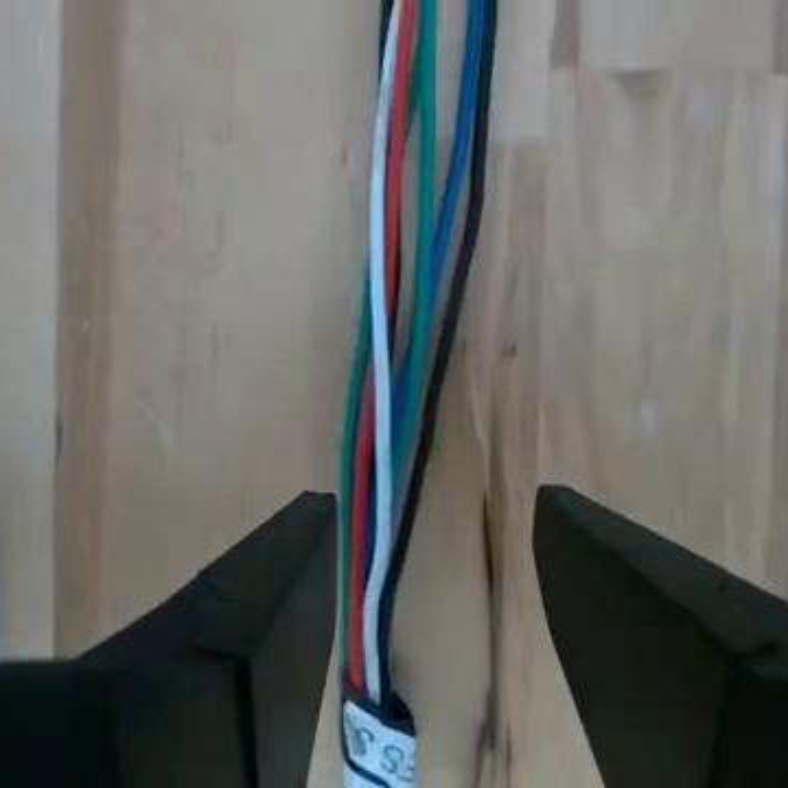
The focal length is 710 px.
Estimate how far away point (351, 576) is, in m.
0.127
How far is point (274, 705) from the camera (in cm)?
6.4
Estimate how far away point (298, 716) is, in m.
0.073
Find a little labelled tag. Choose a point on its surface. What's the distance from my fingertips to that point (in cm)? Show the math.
Where the fingertips would meet: pixel (449, 523), depth ≈ 11.0 cm
Little labelled tag: pixel (381, 747), depth ≈ 12.8 cm
Ahead = object depth - fingertip depth = 12.8 - 11.0 = 1.8 cm
Right of the fingertips ≈ -1.0 cm
Down from the fingertips ≈ 4.4 cm
Total distance = sqrt(ahead^2 + right^2 + down^2) = sqrt(1.8^2 + (-1.0)^2 + 4.4^2) = 4.9 cm
